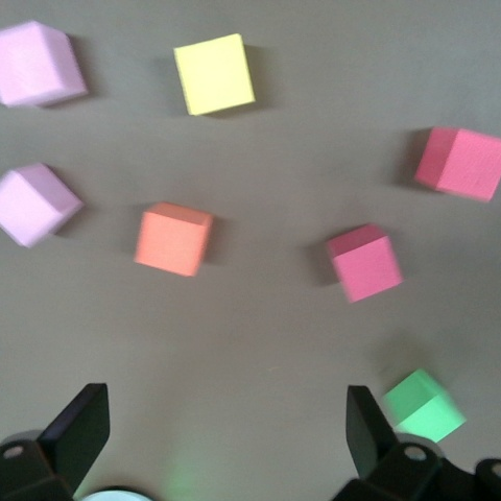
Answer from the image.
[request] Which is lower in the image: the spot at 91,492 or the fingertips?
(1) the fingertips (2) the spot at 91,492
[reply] 2
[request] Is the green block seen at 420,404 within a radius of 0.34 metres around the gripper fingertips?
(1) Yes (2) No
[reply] 2
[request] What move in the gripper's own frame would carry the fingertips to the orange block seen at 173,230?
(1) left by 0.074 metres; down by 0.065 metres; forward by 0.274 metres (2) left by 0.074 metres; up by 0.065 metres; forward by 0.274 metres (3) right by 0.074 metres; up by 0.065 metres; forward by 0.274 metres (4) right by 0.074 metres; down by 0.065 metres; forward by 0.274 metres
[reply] 2
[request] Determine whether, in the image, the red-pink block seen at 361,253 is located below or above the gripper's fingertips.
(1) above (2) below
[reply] 1
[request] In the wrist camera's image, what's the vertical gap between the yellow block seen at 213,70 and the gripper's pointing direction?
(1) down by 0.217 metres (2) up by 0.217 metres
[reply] 2
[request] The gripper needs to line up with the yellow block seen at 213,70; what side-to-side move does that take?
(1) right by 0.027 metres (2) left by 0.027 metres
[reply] 2
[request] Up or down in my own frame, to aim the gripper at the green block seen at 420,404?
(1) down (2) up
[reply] 1
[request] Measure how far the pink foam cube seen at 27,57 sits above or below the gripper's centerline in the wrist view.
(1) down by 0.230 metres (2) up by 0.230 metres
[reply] 2
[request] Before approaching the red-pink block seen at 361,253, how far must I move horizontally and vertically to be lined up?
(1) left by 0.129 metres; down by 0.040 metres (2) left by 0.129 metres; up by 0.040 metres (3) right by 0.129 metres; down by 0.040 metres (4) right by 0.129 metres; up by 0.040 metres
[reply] 4
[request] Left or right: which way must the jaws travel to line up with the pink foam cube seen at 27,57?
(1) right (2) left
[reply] 2
